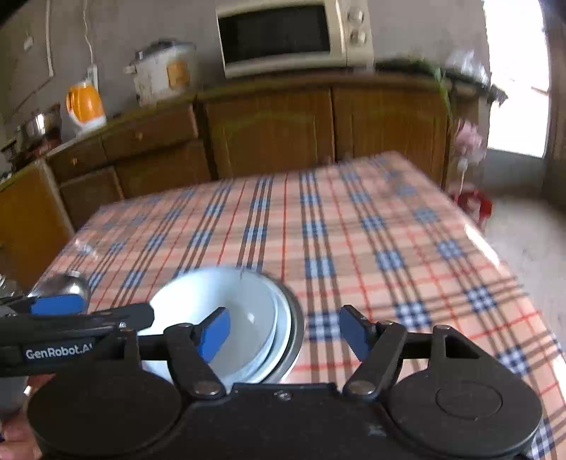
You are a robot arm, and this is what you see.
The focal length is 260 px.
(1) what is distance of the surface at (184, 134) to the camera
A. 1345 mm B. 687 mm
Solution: B. 687 mm
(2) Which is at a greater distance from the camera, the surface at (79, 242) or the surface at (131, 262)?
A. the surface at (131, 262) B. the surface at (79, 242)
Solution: B. the surface at (79, 242)
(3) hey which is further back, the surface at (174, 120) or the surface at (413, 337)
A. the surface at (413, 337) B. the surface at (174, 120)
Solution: B. the surface at (174, 120)
